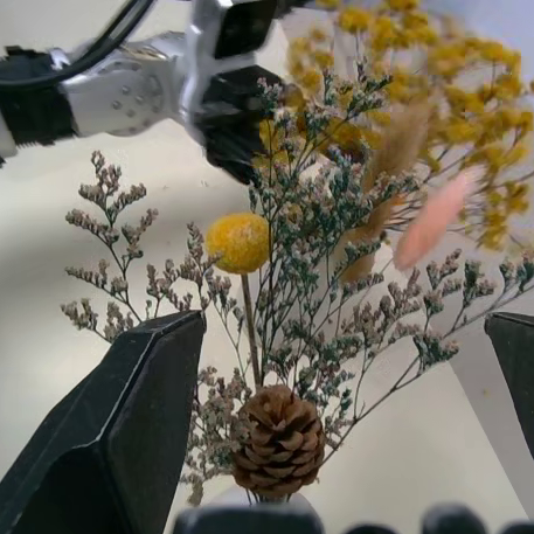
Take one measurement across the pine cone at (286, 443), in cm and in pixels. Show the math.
Physical size: about 2.7 cm
Edges: (246, 437), (324, 449)
Apparent size = sqrt((324 - 246)^2 + (449 - 437)^2) = 79 px
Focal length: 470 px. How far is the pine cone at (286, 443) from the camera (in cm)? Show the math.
Depth = focal length * physical size / apparent size = 470 * 2.7 / 79 = 16.1 cm
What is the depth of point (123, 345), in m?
0.07
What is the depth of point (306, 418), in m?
0.16
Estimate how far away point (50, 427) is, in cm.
6.1
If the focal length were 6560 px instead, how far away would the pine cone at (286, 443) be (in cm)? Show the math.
Depth = focal length * physical size / apparent size = 6560 * 2.7 / 79 = 224.2 cm
